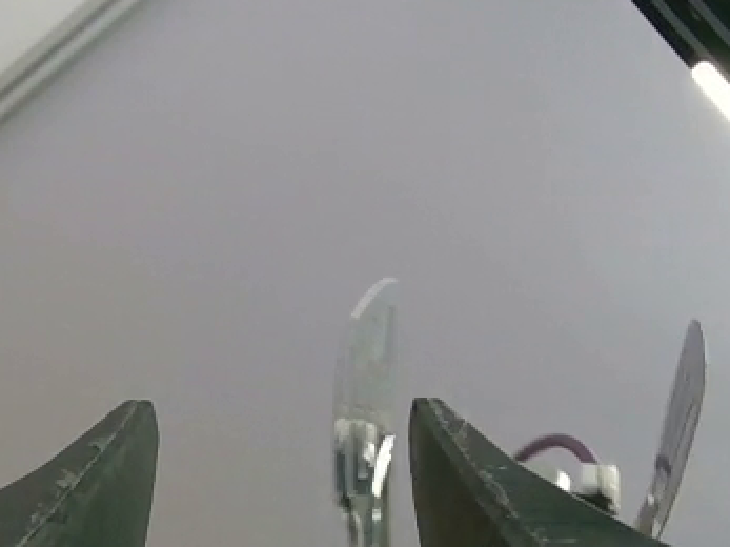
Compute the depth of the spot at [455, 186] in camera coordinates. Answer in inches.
~33.9 inches.
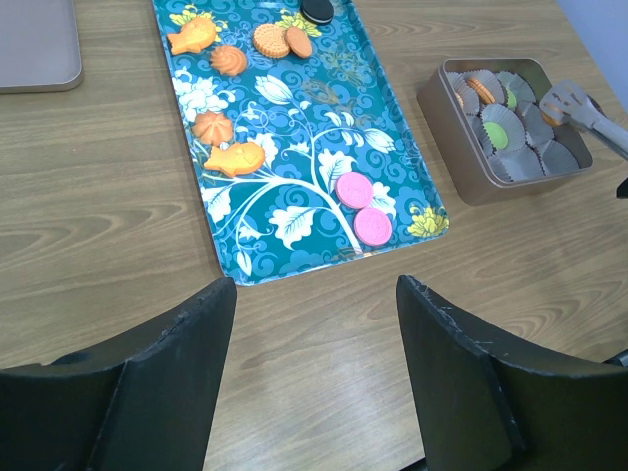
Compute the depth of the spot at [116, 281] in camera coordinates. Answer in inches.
~13.4 inches.
